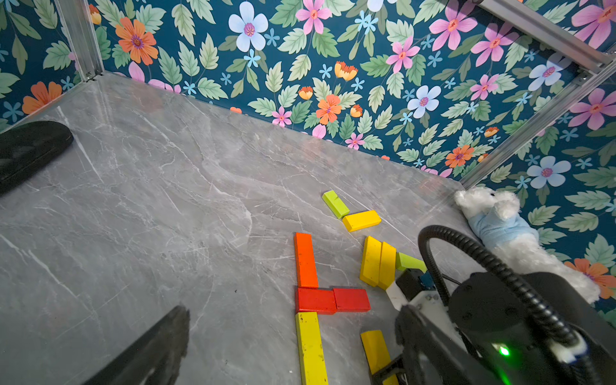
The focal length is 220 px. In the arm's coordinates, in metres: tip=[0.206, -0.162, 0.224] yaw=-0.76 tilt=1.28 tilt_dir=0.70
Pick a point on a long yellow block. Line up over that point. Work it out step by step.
Long yellow block: at (306, 320)
Going straight down, the gripper lands at: (229, 382)
Gap right in the picture ≈ 0.088 m
Gap up in the picture ≈ 0.064 m
Picture right, in the arm's axes = (cos(yaw), sin(yaw)) = (cos(-0.76), sin(-0.76)) = (0.725, -0.689)
Picture up, in the arm's axes = (-sin(yaw), cos(yaw)) = (0.689, 0.725)
Move = gap right × picture right + gap up × picture up = 0.088 × (0.725, -0.689) + 0.064 × (0.689, 0.725) = (0.108, -0.014) m
Target = tip + move = (0.206, -0.162) + (0.108, -0.014) = (0.314, -0.176) m
Length of the move = √(0.108² + (-0.014)²) = 0.109 m
Lined up before the move (within 0.02 m)? 0.109 ≥ 0.02, so no
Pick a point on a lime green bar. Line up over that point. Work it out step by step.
Lime green bar: at (334, 202)
Going straight down, the gripper lands at: (229, 382)
Gap right in the picture ≈ 0.157 m
Gap up in the picture ≈ 0.287 m
Picture right, in the arm's axes = (cos(yaw), sin(yaw)) = (cos(-0.76), sin(-0.76)) = (0.725, -0.689)
Picture up, in the arm's axes = (-sin(yaw), cos(yaw)) = (0.689, 0.725)
Move = gap right × picture right + gap up × picture up = 0.157 × (0.725, -0.689) + 0.287 × (0.689, 0.725) = (0.312, 0.100) m
Target = tip + move = (0.206, -0.162) + (0.312, 0.100) = (0.518, -0.062) m
Length of the move = √(0.312² + 0.100²) = 0.328 m
Lined up before the move (within 0.02 m)? 0.328 ≥ 0.02, so no
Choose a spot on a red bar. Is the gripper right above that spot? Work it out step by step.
Red bar: at (313, 300)
Going straight down, the gripper lands at: (229, 382)
Gap right in the picture ≈ 0.098 m
Gap up in the picture ≈ 0.090 m
Picture right, in the arm's axes = (cos(yaw), sin(yaw)) = (cos(-0.76), sin(-0.76)) = (0.725, -0.689)
Picture up, in the arm's axes = (-sin(yaw), cos(yaw)) = (0.689, 0.725)
Move = gap right × picture right + gap up × picture up = 0.098 × (0.725, -0.689) + 0.090 × (0.689, 0.725) = (0.133, -0.002) m
Target = tip + move = (0.206, -0.162) + (0.133, -0.002) = (0.339, -0.164) m
Length of the move = √(0.133² + (-0.002)²) = 0.133 m
Lined up (within 0.02 m)? 0.133 ≥ 0.02, so no
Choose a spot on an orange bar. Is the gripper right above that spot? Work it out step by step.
Orange bar: at (304, 254)
Going straight down, the gripper lands at: (229, 382)
Gap right in the picture ≈ 0.085 m
Gap up in the picture ≈ 0.156 m
Picture right, in the arm's axes = (cos(yaw), sin(yaw)) = (cos(-0.76), sin(-0.76)) = (0.725, -0.689)
Picture up, in the arm's axes = (-sin(yaw), cos(yaw)) = (0.689, 0.725)
Move = gap right × picture right + gap up × picture up = 0.085 × (0.725, -0.689) + 0.156 × (0.689, 0.725) = (0.169, 0.055) m
Target = tip + move = (0.206, -0.162) + (0.169, 0.055) = (0.375, -0.107) m
Length of the move = √(0.169² + 0.055²) = 0.178 m
Lined up (within 0.02 m)? 0.178 ≥ 0.02, so no
